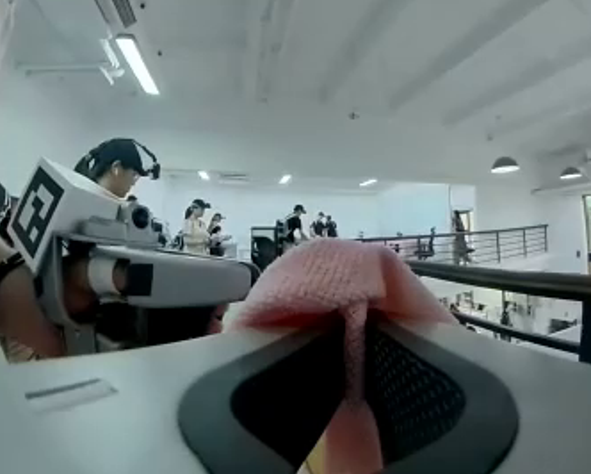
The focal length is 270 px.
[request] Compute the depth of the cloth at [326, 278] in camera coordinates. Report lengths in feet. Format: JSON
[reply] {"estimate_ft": 0.3}
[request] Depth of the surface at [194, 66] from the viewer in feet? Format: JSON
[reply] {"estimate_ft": 11.1}
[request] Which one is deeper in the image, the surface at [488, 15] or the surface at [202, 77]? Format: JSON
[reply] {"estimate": "surface at [202, 77]"}
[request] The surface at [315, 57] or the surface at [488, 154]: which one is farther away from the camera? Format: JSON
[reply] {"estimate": "surface at [488, 154]"}
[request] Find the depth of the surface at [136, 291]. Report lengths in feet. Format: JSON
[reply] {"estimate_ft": 0.5}
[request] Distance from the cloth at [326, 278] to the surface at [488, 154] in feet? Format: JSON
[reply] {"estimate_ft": 21.9}
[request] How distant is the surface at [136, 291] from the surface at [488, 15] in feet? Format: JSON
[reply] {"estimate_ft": 13.1}
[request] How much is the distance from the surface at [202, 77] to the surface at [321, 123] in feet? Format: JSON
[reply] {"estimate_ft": 7.1}
